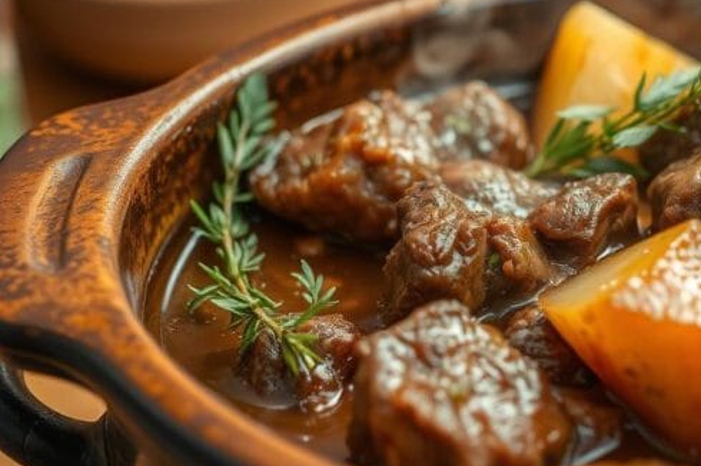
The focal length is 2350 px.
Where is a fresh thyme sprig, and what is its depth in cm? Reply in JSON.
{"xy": [242, 240], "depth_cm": 53.6}
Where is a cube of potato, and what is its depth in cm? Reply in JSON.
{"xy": [683, 335], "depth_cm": 45.1}
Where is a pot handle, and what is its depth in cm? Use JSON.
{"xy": [37, 430], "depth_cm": 49.0}
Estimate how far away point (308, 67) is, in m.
0.557
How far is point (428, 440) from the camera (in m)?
0.435
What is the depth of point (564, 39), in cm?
57.7
